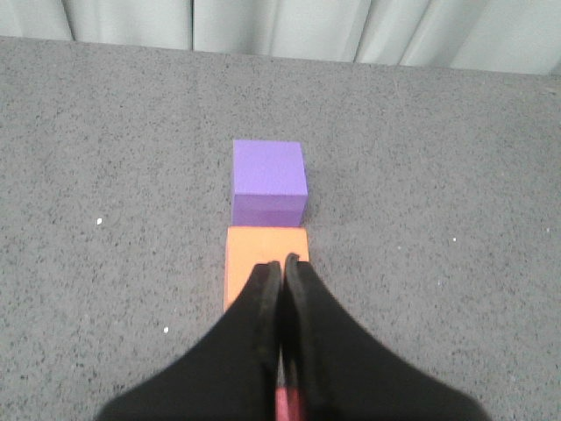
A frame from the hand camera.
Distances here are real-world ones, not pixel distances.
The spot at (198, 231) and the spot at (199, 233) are 0.3 cm apart.
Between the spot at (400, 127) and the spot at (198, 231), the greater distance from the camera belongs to the spot at (400, 127).
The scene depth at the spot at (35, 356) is 30.7 cm.
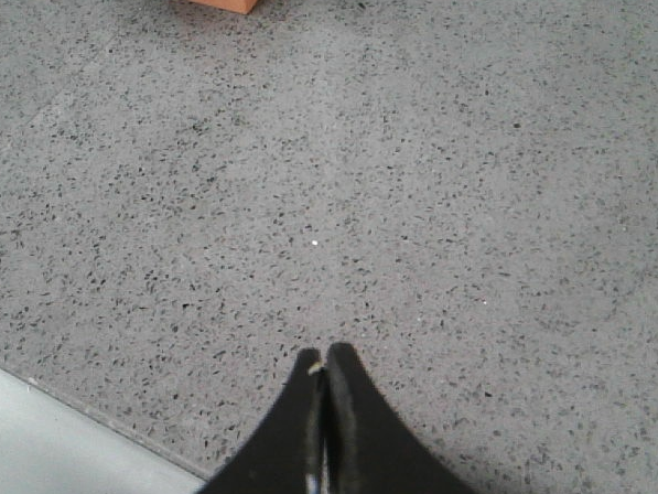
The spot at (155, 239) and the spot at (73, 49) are 14.8 cm apart.
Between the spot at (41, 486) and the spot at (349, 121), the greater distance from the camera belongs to the spot at (349, 121).
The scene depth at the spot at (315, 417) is 8.6 cm.
